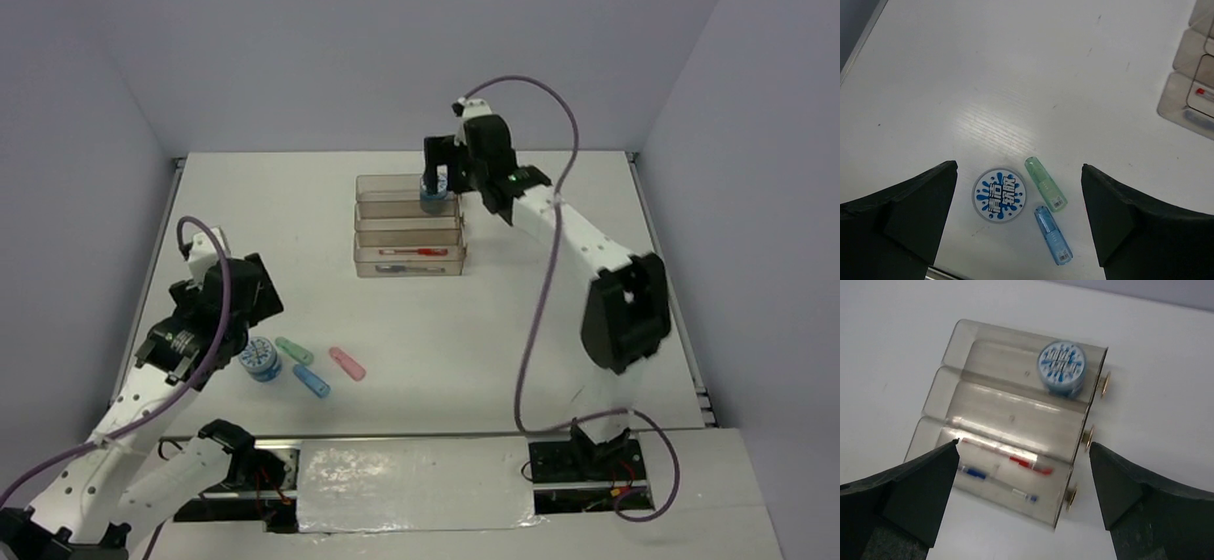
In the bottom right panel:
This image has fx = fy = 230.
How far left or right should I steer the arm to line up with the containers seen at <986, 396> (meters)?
0.070 left

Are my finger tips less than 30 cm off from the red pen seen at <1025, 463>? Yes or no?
yes

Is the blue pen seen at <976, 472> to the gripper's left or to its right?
left

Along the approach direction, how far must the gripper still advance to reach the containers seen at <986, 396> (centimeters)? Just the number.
18.6

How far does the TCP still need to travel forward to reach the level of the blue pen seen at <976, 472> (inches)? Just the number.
3.2

